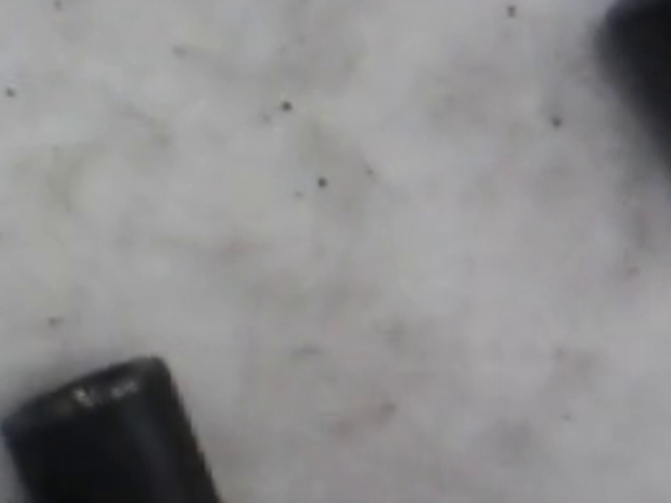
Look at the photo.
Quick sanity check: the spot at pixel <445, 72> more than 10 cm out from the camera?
yep
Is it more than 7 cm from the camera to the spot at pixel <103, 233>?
yep
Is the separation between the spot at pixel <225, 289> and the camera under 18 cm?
yep
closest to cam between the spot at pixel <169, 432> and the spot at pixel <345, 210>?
the spot at pixel <169, 432>
